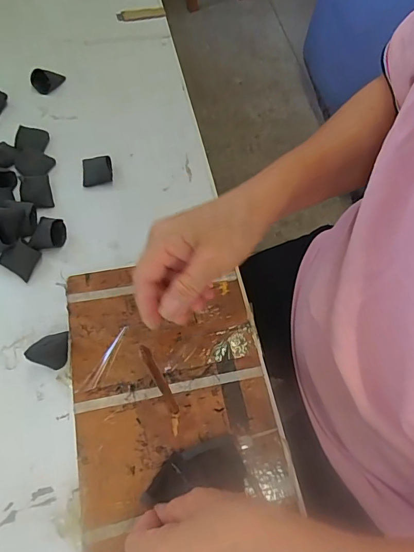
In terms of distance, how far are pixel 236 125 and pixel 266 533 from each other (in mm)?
1502

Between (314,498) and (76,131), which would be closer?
(314,498)

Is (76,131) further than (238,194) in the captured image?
Yes

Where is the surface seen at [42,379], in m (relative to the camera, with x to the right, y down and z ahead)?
(-0.157, 0.099, 0.377)

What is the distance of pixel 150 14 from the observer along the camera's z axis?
632mm

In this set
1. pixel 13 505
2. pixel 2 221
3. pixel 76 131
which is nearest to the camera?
pixel 13 505

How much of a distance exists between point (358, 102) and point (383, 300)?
179 millimetres

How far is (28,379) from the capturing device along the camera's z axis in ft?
1.238

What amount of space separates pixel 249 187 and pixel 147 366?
0.646ft

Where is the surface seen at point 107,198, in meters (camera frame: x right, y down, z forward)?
(-0.120, -0.093, 0.472)

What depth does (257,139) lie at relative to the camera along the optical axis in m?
1.532

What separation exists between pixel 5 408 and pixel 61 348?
0.075 meters

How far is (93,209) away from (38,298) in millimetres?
122

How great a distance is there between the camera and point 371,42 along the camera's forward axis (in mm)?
1454

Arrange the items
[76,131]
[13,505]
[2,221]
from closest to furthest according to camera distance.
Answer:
1. [13,505]
2. [2,221]
3. [76,131]

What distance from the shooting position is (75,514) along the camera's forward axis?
322 mm

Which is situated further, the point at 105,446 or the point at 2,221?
the point at 2,221

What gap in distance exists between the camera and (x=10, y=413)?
1.199 feet

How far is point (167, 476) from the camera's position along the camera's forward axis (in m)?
0.331

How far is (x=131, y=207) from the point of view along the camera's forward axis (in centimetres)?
47.1

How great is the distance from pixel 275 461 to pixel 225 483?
4.9 centimetres

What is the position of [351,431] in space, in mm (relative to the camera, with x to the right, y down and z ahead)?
(132, 142, 360)

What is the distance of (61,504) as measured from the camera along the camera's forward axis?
330 mm
